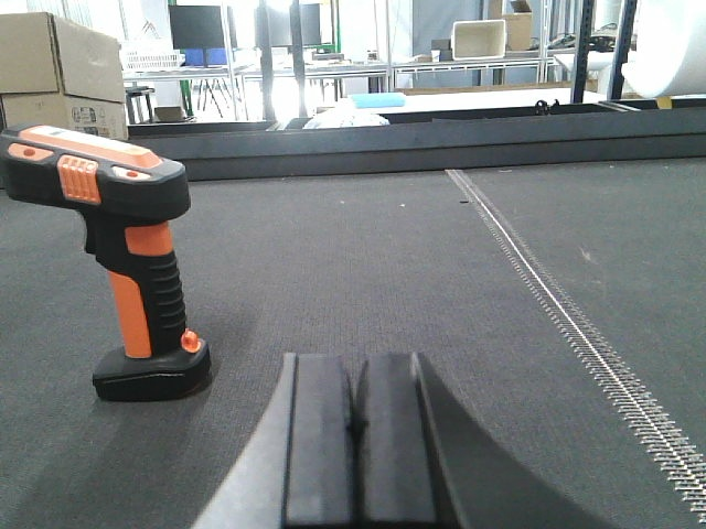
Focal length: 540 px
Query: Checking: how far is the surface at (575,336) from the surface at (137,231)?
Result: 32.4 centimetres
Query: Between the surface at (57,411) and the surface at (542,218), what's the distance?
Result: 55.5 centimetres
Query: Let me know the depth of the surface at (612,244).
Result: 59.5 centimetres
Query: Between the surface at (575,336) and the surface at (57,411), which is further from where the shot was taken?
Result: the surface at (575,336)
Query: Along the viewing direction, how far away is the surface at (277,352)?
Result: 42.0 centimetres
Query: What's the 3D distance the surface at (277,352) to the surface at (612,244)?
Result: 39.0 centimetres
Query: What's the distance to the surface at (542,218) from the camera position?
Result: 68.3 centimetres
